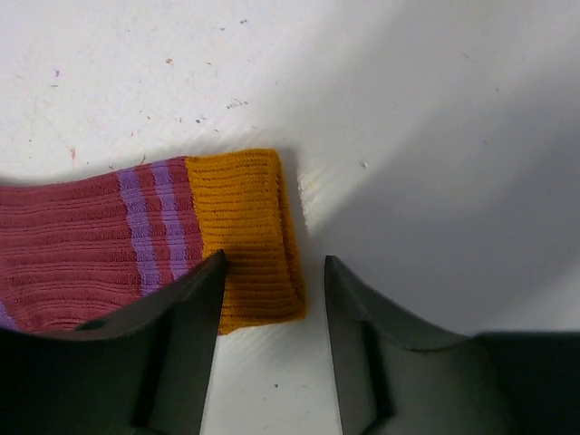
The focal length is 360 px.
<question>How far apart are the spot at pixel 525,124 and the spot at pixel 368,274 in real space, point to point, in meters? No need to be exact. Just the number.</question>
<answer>0.08</answer>
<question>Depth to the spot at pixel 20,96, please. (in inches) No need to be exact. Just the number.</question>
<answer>7</answer>
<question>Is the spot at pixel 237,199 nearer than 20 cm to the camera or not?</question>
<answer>Yes.</answer>
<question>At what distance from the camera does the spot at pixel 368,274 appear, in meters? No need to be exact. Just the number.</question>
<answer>0.15</answer>
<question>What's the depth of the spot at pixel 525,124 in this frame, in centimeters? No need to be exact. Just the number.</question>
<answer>13</answer>
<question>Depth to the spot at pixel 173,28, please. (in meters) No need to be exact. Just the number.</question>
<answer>0.16</answer>
